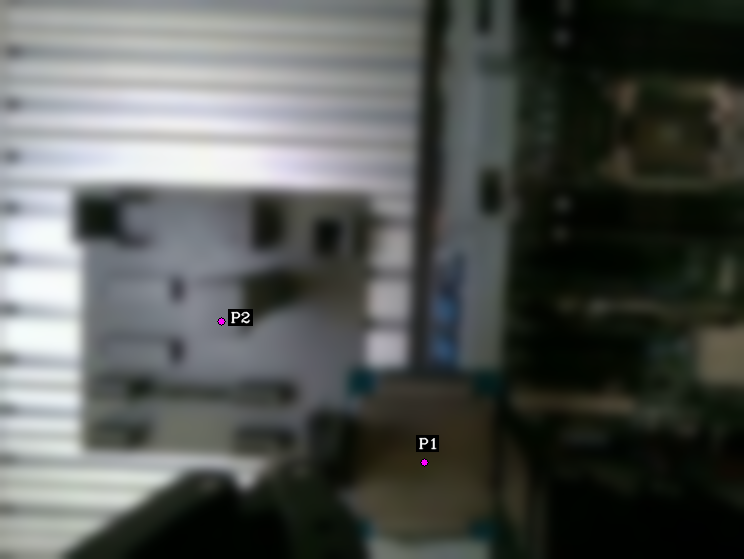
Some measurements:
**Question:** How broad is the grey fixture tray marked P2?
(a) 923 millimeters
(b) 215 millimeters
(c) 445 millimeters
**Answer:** (b)

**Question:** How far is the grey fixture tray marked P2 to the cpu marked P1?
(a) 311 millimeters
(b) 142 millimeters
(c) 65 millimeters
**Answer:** (b)

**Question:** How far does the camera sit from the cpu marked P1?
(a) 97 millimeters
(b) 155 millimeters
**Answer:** (b)

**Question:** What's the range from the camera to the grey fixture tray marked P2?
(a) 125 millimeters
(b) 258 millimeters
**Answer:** (b)

